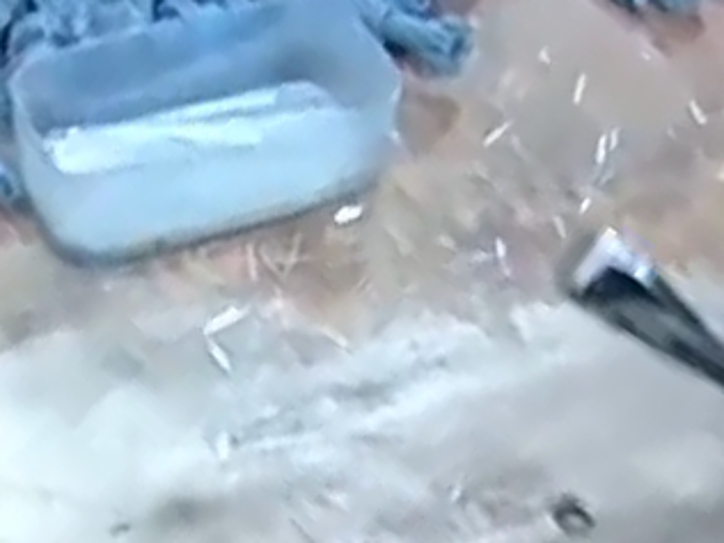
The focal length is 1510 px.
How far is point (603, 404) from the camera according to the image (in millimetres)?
446

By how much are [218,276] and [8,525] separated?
0.110 meters

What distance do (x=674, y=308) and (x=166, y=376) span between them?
0.543 ft

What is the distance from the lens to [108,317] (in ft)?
1.459

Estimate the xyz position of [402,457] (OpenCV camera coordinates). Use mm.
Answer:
(11, 52, 428)

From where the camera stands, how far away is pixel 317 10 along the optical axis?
521 mm

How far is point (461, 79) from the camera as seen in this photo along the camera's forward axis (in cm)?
54.0

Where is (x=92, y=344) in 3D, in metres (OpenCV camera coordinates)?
(-0.079, 0.022, 0.436)

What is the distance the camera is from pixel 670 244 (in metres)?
0.497

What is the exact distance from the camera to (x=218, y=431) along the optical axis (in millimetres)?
424

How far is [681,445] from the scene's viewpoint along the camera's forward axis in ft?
1.444

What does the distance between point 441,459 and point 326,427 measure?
0.033m

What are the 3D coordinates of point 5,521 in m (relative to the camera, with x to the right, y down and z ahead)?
(-0.094, 0.066, 0.393)

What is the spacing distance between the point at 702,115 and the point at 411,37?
105mm

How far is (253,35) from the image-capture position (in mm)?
518

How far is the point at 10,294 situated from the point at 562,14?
0.246m

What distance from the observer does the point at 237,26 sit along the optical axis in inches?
20.41
